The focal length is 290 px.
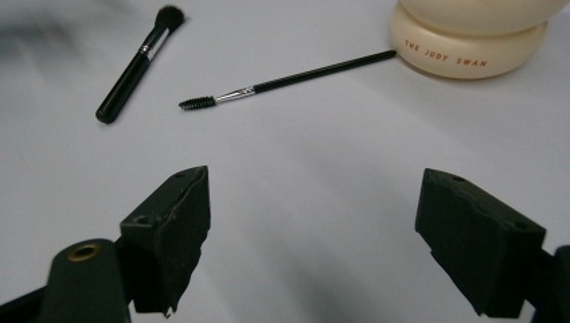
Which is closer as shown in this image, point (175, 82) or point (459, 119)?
point (459, 119)

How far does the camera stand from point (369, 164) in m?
0.172

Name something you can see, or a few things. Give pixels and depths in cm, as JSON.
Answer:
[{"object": "cup", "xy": [471, 41], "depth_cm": 17.8}, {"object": "makeup brush", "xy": [137, 62], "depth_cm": 25.2}, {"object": "spoolie", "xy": [282, 82], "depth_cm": 22.2}]

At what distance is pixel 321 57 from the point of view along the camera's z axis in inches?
9.46

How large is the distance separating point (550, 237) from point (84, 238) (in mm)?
241

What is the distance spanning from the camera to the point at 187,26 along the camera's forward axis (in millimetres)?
300

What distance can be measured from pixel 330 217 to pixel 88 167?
16.7 centimetres

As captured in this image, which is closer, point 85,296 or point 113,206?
point 85,296

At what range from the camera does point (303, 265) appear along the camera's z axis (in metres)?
0.142

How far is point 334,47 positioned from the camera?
0.247 meters

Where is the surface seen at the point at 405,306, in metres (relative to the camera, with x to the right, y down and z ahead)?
(0.053, 0.063, 0.127)

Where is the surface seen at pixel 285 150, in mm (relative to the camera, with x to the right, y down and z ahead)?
(1, -7, 187)

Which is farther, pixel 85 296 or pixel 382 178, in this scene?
pixel 382 178

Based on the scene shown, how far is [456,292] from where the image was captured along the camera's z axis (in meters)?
0.127

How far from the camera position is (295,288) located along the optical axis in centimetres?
13.7

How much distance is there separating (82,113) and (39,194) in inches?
2.96

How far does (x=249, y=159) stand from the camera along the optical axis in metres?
0.186

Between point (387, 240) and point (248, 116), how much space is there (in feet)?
0.405
